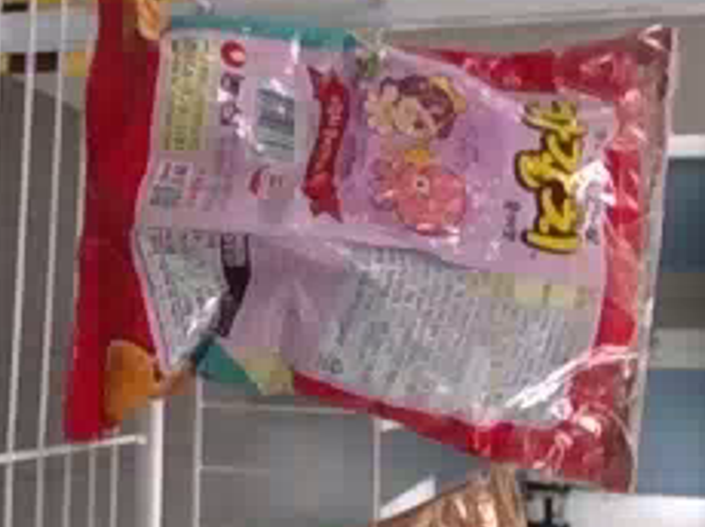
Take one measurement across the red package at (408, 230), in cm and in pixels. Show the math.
Physical size ≈ 21.5 cm
Endpoints: (87, 200), (655, 254)
Size in the image = √((655 - 87)² + (254 - 200)²) = 571 px
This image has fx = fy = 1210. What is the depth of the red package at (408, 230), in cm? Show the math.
Depth = focal length × physical size / size in the image = 1210 × 21.5 / 571 = 45.6 cm
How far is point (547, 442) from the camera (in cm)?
45.4
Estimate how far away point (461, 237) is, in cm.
42.2
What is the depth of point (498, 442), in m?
0.45
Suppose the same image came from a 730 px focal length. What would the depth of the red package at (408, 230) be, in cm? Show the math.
Depth = focal length × physical size / size in the image = 730 × 21.5 / 571 = 27.5 cm
